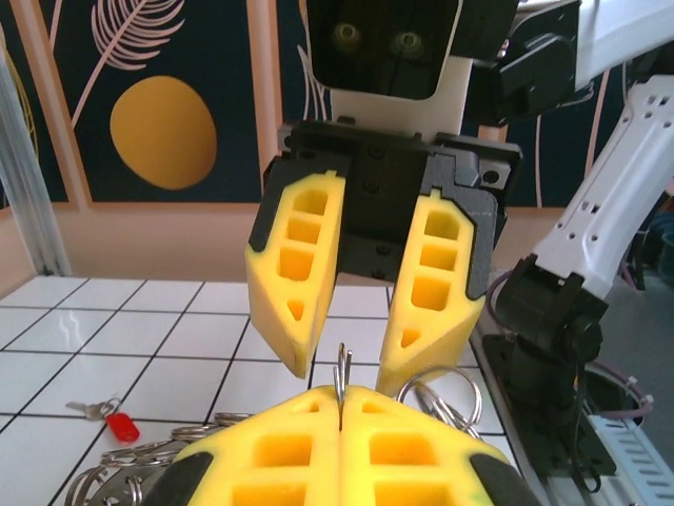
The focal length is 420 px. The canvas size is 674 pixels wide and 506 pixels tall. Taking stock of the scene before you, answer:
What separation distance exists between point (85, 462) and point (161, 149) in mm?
485

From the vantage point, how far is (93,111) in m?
0.669

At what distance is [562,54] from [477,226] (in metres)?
0.166

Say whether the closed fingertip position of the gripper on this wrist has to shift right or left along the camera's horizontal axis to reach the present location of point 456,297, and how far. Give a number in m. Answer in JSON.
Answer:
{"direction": "right", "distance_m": 0.034}

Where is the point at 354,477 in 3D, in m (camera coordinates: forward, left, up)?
(0.059, -0.003, -0.032)

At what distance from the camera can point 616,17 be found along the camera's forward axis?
0.879 ft

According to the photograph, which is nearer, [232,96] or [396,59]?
[396,59]

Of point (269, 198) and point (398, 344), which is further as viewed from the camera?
point (269, 198)

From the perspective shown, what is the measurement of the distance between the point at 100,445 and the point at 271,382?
175 mm

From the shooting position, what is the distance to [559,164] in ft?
2.162

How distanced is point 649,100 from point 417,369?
1.257 feet

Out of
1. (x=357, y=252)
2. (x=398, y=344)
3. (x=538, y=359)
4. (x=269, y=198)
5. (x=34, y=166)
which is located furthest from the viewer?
(x=34, y=166)

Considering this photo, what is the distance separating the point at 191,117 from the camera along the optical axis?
666 millimetres

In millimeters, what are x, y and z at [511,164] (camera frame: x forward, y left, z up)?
(160, -68, 35)

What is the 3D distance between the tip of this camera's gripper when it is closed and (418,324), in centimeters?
3.5

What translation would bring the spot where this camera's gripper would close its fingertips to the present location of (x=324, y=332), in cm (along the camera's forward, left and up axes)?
(46.6, 1.5, -6.9)

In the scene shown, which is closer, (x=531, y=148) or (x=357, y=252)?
(x=357, y=252)

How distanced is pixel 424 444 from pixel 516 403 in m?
0.420

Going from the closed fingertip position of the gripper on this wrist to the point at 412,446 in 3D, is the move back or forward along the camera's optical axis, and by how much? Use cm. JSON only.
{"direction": "back", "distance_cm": 2.1}

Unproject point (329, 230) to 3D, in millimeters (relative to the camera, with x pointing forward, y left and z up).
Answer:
(131, 2, 8)

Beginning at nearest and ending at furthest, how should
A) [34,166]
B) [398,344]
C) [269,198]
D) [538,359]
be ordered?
[398,344] < [269,198] < [538,359] < [34,166]

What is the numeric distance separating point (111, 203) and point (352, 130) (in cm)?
70.5

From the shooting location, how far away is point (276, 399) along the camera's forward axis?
1.479 feet

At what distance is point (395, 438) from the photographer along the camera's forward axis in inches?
2.83

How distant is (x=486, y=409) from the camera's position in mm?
437

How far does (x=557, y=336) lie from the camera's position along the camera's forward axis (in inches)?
14.47

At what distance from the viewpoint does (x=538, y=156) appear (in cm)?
65.5
